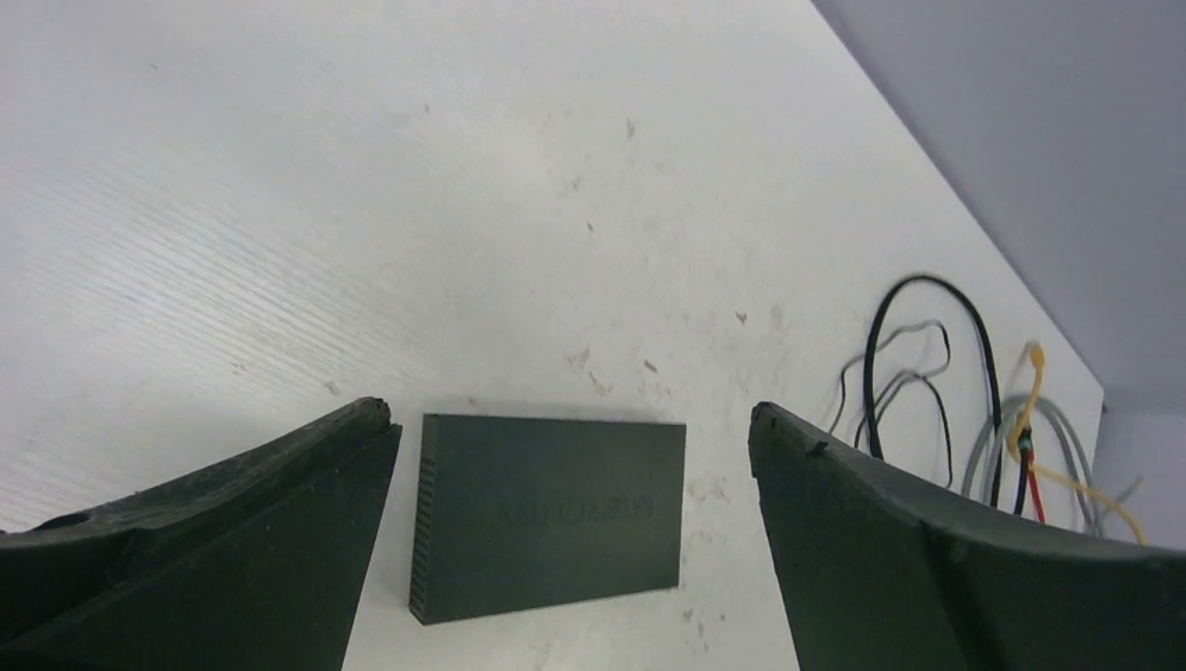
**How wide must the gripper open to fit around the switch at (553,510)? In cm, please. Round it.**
10 centimetres.

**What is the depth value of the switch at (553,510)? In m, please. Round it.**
0.32 metres.

